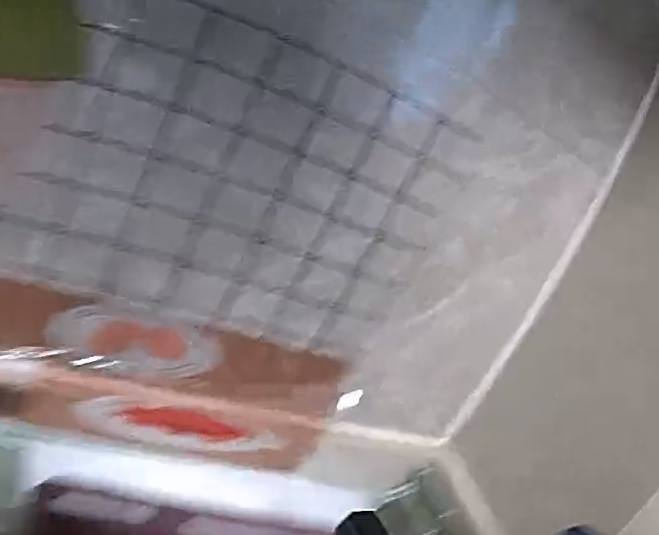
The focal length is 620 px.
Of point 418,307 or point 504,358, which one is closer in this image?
point 418,307

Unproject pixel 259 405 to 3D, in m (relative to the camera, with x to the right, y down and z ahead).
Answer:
(-0.053, 0.106, 0.464)

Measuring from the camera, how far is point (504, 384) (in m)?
0.539

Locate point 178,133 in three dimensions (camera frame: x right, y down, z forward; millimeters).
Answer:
(-84, -78, 344)

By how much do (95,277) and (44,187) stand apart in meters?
0.068

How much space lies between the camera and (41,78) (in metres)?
0.298

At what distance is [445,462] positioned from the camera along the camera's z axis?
0.553 metres

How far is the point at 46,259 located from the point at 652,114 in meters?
0.482

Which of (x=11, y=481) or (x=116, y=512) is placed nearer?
(x=116, y=512)

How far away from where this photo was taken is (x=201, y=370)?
43.2cm

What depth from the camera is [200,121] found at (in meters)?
0.345

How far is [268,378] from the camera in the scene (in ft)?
1.499

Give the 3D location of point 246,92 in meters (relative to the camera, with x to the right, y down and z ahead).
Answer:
(-0.044, -0.102, 0.348)

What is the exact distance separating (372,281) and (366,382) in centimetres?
9.6

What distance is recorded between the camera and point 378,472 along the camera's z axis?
542 mm

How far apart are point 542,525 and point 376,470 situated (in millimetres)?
162

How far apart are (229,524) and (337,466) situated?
0.249 m

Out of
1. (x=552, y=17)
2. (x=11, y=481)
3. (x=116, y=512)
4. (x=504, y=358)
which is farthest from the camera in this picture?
(x=504, y=358)

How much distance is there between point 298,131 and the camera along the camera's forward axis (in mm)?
372

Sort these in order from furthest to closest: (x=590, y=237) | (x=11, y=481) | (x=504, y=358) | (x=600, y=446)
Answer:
(x=504, y=358)
(x=590, y=237)
(x=600, y=446)
(x=11, y=481)

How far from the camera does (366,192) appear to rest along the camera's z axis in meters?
0.411

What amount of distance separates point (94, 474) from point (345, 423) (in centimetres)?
21.5

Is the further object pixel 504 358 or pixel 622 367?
pixel 504 358
